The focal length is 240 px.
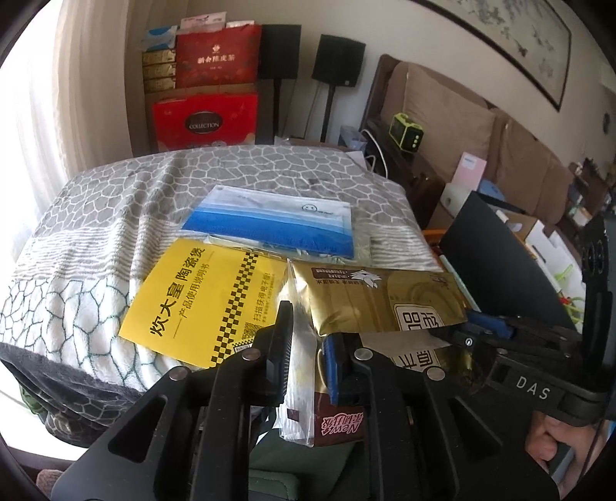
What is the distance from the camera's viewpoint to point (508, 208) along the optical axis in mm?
334

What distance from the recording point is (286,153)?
0.403 meters

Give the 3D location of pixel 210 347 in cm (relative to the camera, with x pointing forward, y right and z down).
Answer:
(14.4, -6.5, 6.8)

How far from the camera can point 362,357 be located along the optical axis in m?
0.077

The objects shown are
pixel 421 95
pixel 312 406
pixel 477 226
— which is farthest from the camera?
pixel 421 95

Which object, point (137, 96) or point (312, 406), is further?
point (137, 96)

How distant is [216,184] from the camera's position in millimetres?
303

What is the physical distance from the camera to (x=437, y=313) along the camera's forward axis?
0.427ft

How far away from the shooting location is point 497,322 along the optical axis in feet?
0.422

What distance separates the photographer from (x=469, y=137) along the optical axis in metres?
0.789

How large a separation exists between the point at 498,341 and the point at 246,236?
0.705 feet

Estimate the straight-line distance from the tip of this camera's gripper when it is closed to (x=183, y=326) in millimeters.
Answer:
92

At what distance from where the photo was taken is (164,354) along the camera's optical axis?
0.428ft

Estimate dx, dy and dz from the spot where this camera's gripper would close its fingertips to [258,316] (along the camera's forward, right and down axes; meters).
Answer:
(0.040, -0.035, 0.015)

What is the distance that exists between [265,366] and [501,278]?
1.063ft

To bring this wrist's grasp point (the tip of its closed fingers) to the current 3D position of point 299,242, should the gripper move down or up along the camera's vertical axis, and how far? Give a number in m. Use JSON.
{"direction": "up", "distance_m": 0.041}

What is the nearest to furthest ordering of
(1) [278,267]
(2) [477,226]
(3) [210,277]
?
1. (3) [210,277]
2. (1) [278,267]
3. (2) [477,226]

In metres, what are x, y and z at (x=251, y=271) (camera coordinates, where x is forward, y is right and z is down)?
(0.201, -0.047, 0.019)

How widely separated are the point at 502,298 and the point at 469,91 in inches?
45.43

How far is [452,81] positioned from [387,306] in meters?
1.236

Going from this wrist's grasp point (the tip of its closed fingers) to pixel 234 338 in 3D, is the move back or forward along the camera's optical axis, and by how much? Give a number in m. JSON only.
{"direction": "forward", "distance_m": 0.023}

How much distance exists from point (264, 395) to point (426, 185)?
55.9 centimetres

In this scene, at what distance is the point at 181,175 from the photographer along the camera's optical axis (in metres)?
0.310

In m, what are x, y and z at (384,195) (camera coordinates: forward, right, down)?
(0.349, 0.122, -0.082)

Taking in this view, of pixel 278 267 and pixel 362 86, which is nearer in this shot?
pixel 278 267

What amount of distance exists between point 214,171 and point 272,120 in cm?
69.4

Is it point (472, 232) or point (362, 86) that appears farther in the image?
point (362, 86)
